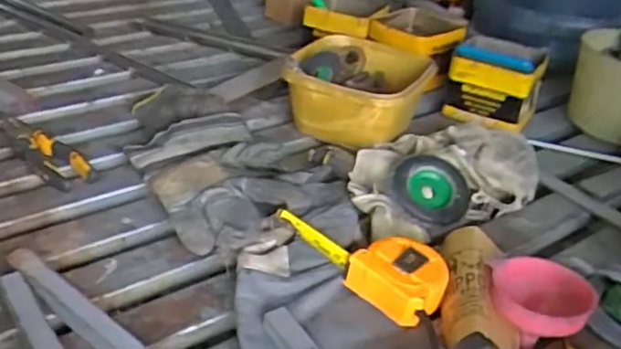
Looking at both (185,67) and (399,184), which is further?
(185,67)

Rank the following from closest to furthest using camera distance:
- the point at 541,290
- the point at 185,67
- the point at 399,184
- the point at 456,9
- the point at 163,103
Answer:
the point at 541,290 < the point at 399,184 < the point at 163,103 < the point at 185,67 < the point at 456,9

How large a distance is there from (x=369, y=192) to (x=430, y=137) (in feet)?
0.423

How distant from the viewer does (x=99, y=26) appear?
1119 mm

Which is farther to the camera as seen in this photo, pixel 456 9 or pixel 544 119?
pixel 456 9

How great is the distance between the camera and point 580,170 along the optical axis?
2.657ft

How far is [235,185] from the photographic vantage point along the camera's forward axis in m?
0.661

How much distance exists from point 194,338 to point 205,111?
12.92 inches

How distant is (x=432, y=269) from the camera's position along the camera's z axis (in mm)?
579

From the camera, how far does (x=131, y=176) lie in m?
0.735

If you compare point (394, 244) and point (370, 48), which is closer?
point (394, 244)

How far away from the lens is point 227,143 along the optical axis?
0.747 metres

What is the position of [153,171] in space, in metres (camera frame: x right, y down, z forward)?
(-0.176, -0.004, 0.727)

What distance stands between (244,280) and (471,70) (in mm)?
442

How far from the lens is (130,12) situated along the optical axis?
1.153m

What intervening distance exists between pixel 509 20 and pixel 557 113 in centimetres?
18.0

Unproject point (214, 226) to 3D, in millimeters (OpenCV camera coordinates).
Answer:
(-92, 49, 620)

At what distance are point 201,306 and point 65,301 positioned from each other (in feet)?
0.373

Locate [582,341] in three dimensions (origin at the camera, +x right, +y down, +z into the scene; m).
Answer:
(0.228, 0.140, 0.544)

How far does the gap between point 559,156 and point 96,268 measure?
576 millimetres

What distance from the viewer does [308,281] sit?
595mm

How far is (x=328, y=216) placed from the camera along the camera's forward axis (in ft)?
2.050

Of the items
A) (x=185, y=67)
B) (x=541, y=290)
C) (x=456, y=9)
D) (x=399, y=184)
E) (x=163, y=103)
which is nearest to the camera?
(x=541, y=290)
